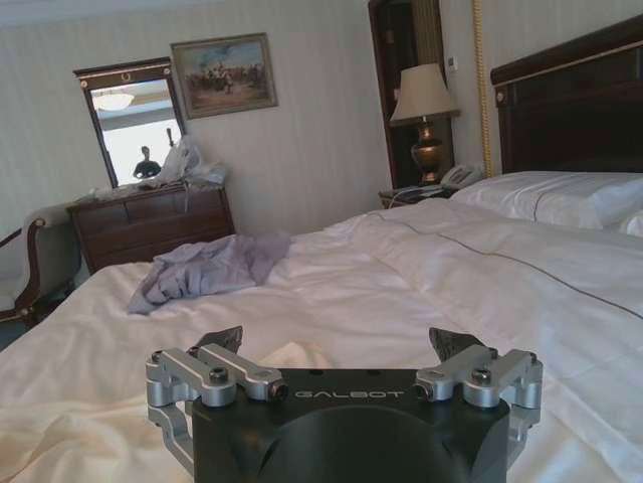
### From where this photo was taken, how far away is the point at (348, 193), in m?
The point at (348, 193) is at a depth of 3.78 m.

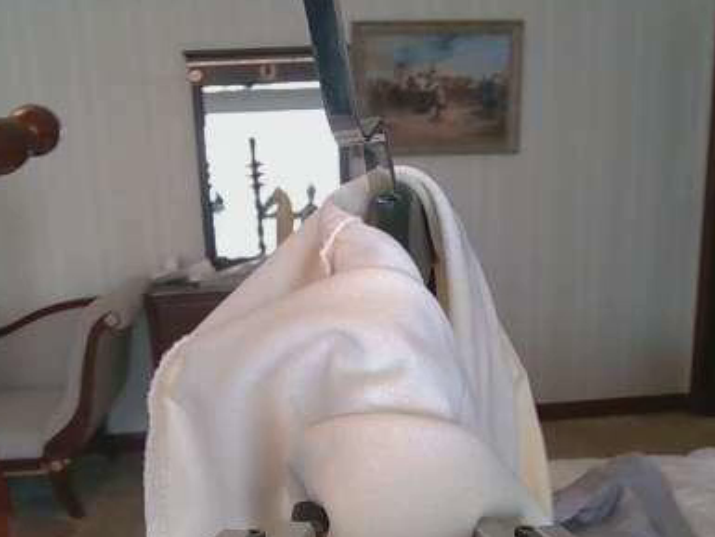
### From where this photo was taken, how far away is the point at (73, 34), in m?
The point at (73, 34) is at a depth of 3.32 m.

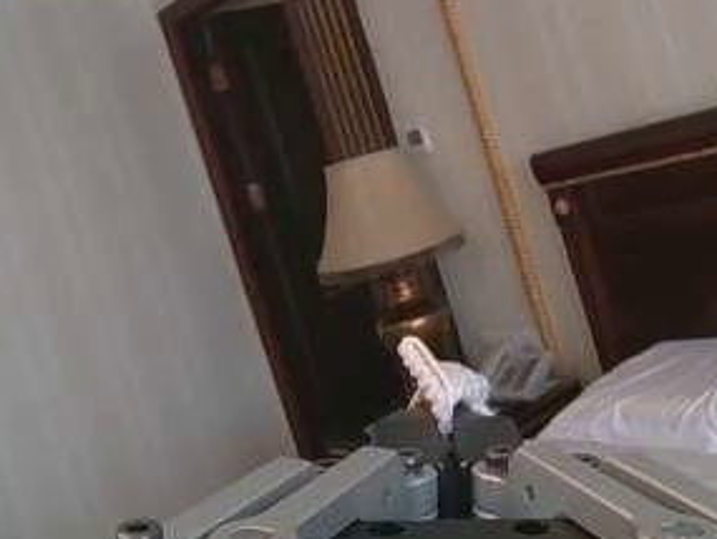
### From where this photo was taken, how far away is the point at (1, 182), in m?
The point at (1, 182) is at a depth of 3.49 m.

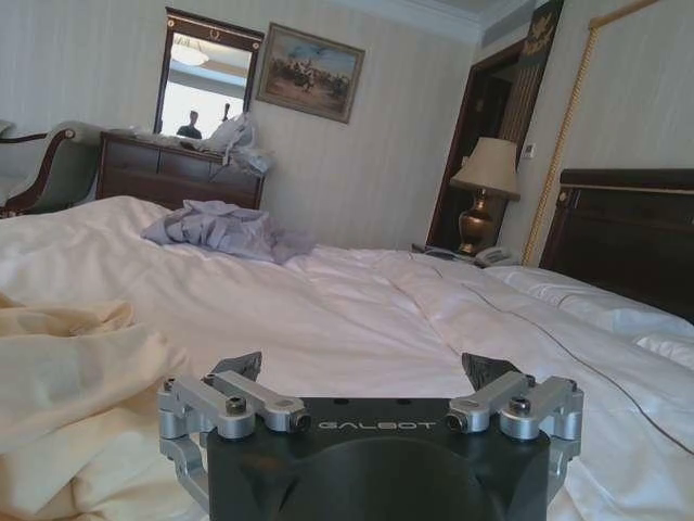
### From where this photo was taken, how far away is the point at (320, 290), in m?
The point at (320, 290) is at a depth of 1.05 m.

